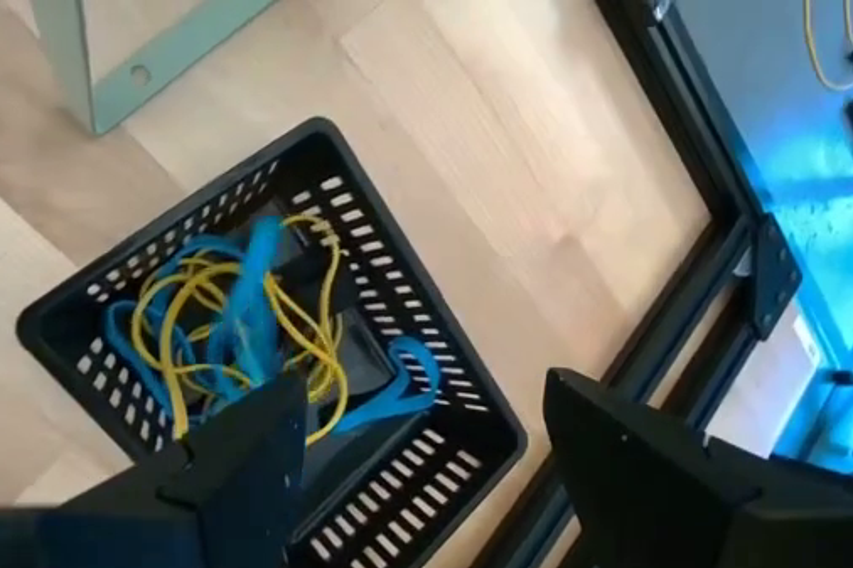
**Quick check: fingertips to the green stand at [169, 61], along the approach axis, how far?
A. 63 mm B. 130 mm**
B. 130 mm

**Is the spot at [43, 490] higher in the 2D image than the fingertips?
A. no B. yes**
A. no

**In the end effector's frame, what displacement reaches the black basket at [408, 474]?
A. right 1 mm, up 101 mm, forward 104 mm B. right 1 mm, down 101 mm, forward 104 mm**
B. right 1 mm, down 101 mm, forward 104 mm

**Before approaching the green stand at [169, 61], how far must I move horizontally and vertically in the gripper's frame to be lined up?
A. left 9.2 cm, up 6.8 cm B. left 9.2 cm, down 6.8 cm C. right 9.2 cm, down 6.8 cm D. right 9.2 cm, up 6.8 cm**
A. left 9.2 cm, up 6.8 cm

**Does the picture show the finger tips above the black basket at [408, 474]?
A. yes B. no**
A. yes

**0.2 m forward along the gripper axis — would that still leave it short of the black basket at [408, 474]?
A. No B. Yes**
A. No

